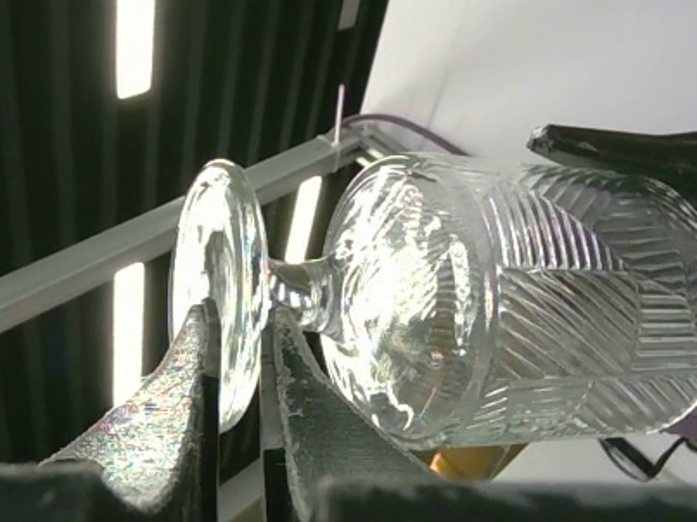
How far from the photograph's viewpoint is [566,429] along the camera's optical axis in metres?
0.176

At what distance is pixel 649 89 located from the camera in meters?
0.633

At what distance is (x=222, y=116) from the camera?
7.786ft

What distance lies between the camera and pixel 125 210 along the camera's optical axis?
7.476 ft

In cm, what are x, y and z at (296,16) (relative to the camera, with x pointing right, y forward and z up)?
(-16.9, 236.9, 79.0)

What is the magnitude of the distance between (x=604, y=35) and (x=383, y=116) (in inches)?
10.63

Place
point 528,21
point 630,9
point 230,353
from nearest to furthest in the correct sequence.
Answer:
point 230,353, point 630,9, point 528,21

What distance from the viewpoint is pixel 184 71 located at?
2.140m

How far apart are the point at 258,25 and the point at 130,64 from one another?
0.496 m

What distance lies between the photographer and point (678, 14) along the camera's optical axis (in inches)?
23.38

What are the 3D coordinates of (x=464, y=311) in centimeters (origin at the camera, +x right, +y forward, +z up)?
(2.3, 15.8, -1.0)

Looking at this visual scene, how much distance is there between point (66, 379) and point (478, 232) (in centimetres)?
274.6

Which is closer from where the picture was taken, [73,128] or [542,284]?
[542,284]

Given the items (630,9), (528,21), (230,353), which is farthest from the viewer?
(528,21)

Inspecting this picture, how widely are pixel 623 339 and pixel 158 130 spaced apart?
215.9 centimetres

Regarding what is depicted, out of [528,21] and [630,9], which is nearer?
[630,9]

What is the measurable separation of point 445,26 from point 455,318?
641 mm

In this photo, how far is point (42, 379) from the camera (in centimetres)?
256.5

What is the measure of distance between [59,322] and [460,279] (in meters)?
2.536

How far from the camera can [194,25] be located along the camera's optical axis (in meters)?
2.059

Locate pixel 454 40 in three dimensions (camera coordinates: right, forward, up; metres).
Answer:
(0.103, 0.745, 0.219)

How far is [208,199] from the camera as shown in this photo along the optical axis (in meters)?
0.147

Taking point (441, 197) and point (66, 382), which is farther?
point (66, 382)
